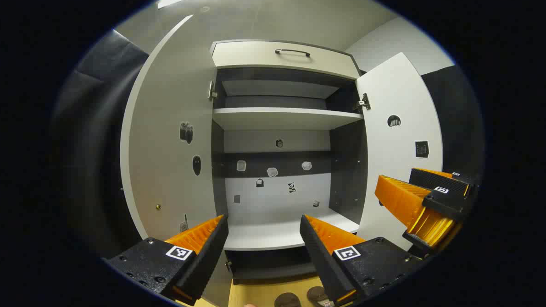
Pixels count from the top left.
Of pixel [317, 62] and pixel [270, 192], the more distant from the viewpoint is pixel [270, 192].
Relative to the camera, pixel [264, 76] sits at a depth of 45 centimetres.
The photo places pixel [325, 141] at a depth of 63 centimetres.
Relative to the camera, pixel [359, 158] sits at a depth of 44 centimetres.
The z-distance from the camera to pixel [244, 128] is 57 centimetres.
Taking depth into account, pixel [244, 128] and pixel [264, 76] are 25 centimetres apart.
The distance of pixel [270, 192] from pixel [317, 62] is about 60 centimetres.
